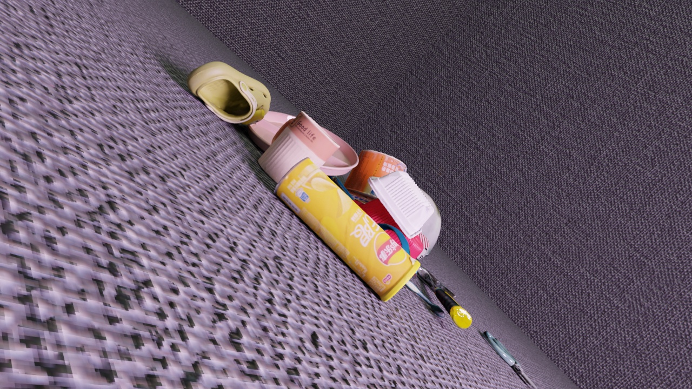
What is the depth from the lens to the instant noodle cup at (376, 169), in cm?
121.0
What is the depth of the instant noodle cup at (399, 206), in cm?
96.5
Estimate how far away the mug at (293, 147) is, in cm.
79.3
